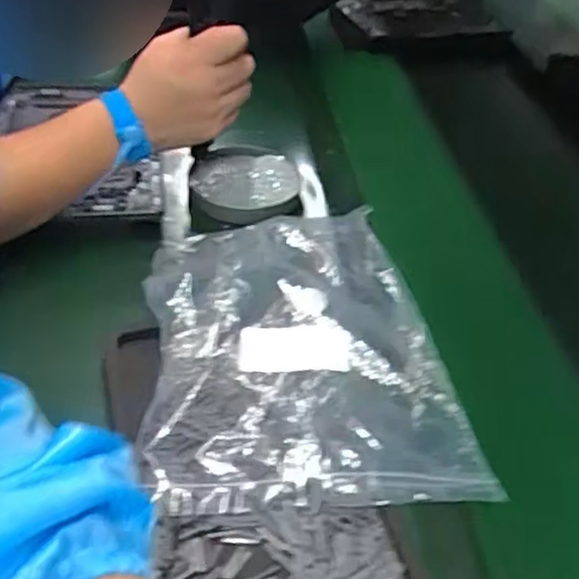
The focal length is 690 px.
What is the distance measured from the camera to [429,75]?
1.026 meters

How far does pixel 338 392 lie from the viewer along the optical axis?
0.464 meters

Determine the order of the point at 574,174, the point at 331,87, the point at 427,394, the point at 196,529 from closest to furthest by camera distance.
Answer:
the point at 196,529, the point at 427,394, the point at 574,174, the point at 331,87

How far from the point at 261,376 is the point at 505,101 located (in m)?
0.736

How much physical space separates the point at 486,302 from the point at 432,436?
0.718 metres

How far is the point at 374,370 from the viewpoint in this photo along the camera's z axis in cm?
47.8

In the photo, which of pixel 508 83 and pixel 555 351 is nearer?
pixel 508 83

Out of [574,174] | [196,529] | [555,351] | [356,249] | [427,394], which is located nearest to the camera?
[196,529]

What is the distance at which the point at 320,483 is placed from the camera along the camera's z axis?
0.409 metres

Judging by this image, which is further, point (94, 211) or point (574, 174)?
point (574, 174)

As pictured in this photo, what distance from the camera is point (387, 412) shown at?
45.7 cm

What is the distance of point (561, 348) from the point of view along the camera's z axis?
1126 mm

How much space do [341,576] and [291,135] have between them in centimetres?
56.1

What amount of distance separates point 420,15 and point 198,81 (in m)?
0.637

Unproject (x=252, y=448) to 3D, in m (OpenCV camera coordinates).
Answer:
(-0.023, 0.097, 0.421)

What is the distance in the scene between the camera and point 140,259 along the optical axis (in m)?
0.578

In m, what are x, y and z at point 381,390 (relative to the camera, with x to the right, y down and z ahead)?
(0.062, 0.068, 0.470)

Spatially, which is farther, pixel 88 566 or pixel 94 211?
pixel 94 211

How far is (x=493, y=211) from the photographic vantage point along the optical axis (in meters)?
1.005

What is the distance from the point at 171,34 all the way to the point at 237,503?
14.62 inches

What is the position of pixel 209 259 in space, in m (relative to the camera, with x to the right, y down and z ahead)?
(-0.063, -0.024, 0.541)

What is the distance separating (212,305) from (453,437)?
0.194 m

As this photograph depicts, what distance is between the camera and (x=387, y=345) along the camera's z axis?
1.650ft
